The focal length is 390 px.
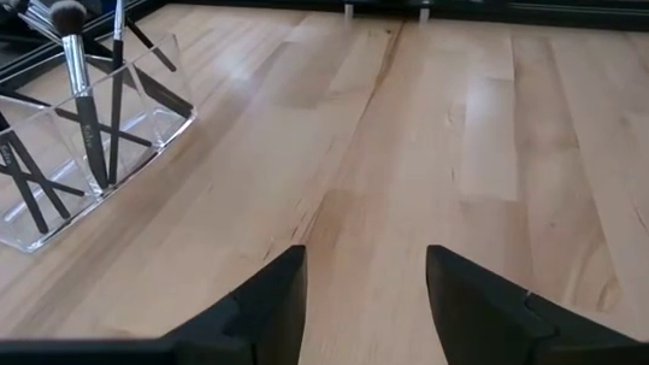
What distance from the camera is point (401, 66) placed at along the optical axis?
0.44m

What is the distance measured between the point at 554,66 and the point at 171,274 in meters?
0.43

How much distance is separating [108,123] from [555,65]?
0.44m

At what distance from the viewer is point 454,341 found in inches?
3.34

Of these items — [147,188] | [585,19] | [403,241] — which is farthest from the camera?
[585,19]

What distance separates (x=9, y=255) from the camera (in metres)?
0.26

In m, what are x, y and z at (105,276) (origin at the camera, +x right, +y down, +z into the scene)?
(-0.136, 0.059, 0.242)

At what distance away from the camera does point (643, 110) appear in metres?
0.35

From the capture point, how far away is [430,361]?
0.19 meters

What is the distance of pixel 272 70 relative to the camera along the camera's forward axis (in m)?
0.44

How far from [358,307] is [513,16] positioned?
0.47m

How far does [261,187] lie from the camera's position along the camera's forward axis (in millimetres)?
297

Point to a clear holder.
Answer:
[78,135]

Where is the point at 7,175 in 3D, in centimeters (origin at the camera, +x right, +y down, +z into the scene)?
(-19.4, -0.4, 24.2)

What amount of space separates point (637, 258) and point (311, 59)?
0.36 m

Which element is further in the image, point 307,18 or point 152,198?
point 307,18

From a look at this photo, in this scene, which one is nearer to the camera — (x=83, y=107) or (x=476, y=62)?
(x=83, y=107)

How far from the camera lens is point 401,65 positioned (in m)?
0.44
